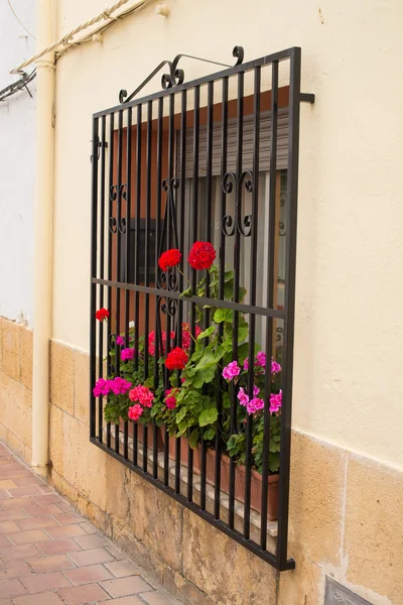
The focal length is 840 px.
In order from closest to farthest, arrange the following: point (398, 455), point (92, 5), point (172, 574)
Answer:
point (398, 455), point (172, 574), point (92, 5)

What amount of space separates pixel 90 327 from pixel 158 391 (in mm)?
948

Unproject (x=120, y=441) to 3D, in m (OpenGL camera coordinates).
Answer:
(-0.44, -0.76, -4.57)

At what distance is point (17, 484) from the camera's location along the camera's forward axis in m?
5.83

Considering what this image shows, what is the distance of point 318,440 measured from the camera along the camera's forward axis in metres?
3.01

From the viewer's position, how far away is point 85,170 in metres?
5.11

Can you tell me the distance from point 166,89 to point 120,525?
2.40 m

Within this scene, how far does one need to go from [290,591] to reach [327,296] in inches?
45.2

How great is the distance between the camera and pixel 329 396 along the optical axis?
2.97 m

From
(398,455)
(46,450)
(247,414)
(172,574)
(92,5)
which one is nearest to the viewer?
(398,455)

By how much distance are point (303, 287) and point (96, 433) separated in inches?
92.1

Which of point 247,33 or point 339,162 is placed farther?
point 247,33

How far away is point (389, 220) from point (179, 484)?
1.81 m

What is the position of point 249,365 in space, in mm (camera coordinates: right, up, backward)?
(188, -247, -3283)

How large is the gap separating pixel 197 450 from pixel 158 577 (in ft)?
2.78

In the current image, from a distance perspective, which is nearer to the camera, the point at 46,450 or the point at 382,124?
the point at 382,124

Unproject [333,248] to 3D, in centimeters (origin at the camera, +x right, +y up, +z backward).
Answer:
(46, 19, -293)

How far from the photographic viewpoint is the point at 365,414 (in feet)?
9.20

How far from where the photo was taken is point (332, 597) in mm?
2947

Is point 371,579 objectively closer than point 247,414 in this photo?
Yes

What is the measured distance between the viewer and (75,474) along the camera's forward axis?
5371 millimetres

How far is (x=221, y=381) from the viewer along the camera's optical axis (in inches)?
142

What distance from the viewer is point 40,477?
5988mm
